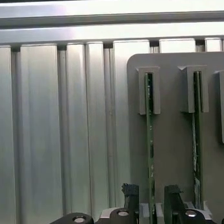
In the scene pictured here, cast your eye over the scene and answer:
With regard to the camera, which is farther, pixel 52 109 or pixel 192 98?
pixel 52 109

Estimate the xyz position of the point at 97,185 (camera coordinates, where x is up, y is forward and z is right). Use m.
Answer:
(-0.063, 0.223, -0.012)

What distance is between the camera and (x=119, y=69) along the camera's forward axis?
21.6 centimetres

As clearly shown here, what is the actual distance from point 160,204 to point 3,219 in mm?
133

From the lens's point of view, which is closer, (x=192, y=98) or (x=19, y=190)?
(x=192, y=98)

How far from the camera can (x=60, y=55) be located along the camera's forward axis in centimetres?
22.6

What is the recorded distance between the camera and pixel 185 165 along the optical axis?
8.14 inches

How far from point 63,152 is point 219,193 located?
0.134 m

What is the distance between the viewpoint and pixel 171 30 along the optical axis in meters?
0.214

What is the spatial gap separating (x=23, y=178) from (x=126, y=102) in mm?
109

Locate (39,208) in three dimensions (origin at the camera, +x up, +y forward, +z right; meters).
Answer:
(-0.082, 0.227, -0.060)

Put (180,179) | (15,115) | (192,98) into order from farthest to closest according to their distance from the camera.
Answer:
(15,115) → (180,179) → (192,98)

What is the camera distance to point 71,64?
222 millimetres

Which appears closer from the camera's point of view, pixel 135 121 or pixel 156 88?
pixel 156 88

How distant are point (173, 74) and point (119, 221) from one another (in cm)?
13.6

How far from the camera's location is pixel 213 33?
8.29 inches

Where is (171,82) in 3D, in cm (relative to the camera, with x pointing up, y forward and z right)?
(2.5, 20.7, 4.9)

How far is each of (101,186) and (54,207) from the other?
4.3 centimetres

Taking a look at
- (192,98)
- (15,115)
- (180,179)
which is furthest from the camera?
(15,115)

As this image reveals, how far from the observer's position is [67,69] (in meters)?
0.223

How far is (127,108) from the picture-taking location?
0.216m

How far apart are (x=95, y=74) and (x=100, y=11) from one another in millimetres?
55

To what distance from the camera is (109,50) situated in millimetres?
223
